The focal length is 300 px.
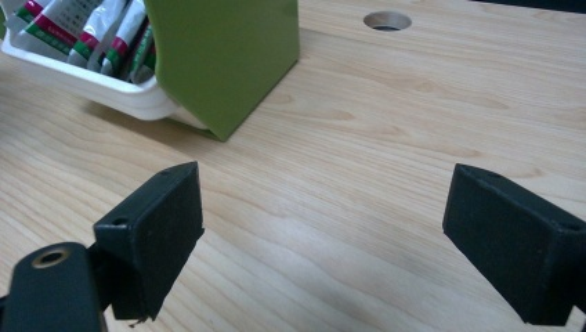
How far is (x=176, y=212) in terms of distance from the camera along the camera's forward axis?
76 millimetres

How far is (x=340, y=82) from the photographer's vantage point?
0.806 ft

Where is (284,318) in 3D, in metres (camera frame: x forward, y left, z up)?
(0.130, 0.003, -0.066)

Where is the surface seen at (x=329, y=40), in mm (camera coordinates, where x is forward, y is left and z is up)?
(293, -37, 123)

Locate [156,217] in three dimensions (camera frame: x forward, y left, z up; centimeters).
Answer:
(6.8, 3.1, -1.2)

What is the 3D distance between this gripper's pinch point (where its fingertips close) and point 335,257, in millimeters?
51

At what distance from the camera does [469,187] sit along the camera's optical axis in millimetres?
84

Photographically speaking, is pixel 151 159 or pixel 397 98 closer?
pixel 151 159

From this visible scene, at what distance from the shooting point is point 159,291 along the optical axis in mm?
69

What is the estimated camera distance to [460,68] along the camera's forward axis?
0.25m

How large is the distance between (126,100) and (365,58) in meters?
0.20

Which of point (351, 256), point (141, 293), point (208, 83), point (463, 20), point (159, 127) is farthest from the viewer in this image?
point (463, 20)

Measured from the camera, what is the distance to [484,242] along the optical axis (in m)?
0.08

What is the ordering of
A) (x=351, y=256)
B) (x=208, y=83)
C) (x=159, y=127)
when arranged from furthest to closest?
(x=159, y=127) > (x=208, y=83) > (x=351, y=256)

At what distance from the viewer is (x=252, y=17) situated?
189mm

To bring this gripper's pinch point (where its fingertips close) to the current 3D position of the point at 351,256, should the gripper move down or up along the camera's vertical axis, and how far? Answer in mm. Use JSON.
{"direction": "down", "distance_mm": 36}

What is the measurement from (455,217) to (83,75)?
0.18 m

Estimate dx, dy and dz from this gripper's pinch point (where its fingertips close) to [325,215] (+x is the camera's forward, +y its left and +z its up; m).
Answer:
(0.051, -0.009, -0.018)

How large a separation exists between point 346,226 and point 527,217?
3.80 inches

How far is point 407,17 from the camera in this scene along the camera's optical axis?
1.047 ft

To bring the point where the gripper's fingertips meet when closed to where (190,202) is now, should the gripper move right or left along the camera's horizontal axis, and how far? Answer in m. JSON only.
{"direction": "left", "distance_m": 0.037}

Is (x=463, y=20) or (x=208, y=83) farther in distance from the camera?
(x=463, y=20)

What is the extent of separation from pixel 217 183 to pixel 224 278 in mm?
60

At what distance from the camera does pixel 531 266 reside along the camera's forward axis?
0.07 meters

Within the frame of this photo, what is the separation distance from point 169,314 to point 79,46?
16.0 centimetres

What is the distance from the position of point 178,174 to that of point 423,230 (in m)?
0.13

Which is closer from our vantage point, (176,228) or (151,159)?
(176,228)
